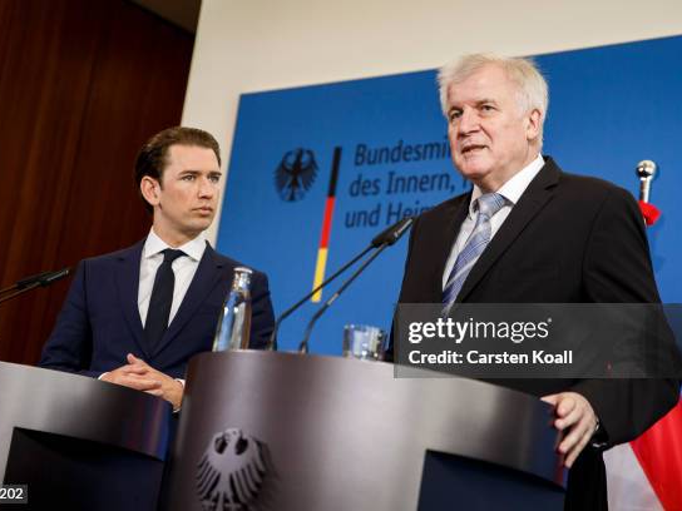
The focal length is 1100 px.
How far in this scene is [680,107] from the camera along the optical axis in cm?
448

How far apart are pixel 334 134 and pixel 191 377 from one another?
355 centimetres

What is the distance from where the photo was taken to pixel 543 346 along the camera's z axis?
7.83ft

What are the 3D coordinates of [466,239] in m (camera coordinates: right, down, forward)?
(0.31, -0.04, 2.68)

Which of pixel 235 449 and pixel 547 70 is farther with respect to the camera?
pixel 547 70

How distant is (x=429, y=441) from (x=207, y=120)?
4549mm

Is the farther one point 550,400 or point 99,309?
point 99,309

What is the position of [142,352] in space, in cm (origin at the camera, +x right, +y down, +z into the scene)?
(-62, 30, 345)

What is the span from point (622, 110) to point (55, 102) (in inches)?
155

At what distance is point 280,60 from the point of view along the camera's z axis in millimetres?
5988

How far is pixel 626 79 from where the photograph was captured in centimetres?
466

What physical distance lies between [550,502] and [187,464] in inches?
26.2

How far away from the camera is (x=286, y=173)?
5.67 meters

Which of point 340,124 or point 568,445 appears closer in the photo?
point 568,445

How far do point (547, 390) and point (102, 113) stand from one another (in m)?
5.63

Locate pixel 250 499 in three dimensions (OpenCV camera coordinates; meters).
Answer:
(-0.15, 0.41, 1.85)

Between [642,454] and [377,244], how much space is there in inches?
75.1

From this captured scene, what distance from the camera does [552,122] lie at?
480cm

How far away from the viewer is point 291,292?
542 centimetres

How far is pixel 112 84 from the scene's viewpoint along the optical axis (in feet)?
24.6

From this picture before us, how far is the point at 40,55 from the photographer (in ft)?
23.2

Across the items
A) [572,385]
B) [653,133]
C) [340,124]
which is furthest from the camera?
[340,124]

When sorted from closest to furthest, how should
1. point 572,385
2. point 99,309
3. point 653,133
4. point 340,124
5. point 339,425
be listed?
point 339,425
point 572,385
point 99,309
point 653,133
point 340,124
